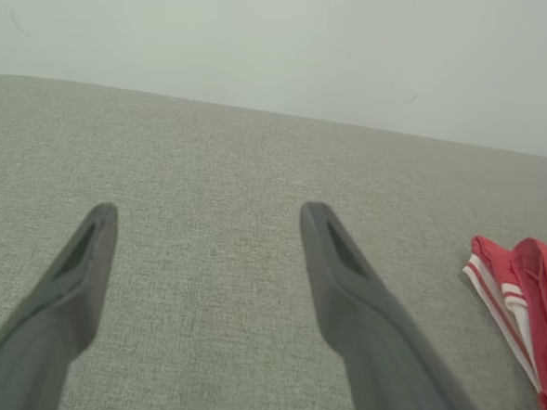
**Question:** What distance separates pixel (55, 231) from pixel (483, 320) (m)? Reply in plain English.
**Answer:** Measured point to point, pixel (55, 231) and pixel (483, 320) are 0.269 m apart.

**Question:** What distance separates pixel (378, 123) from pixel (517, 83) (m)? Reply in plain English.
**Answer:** Measured point to point, pixel (378, 123) and pixel (517, 83) are 0.204 m apart.

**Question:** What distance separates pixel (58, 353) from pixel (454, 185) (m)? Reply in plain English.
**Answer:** Measured point to point, pixel (58, 353) and pixel (454, 185) are 0.411 m apart.

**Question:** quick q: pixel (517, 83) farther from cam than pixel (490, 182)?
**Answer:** yes

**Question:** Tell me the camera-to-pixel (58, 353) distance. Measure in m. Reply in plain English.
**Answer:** Pixel (58, 353) sits 0.074 m from the camera.

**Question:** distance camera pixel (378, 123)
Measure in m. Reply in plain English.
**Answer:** From the lens, pixel (378, 123) is about 0.734 m away.

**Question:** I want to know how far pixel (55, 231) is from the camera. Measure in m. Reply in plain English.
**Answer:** Pixel (55, 231) is at a depth of 0.269 m.

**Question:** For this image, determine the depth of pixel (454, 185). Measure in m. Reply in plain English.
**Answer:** From the viewpoint of this photo, pixel (454, 185) is 0.432 m away.

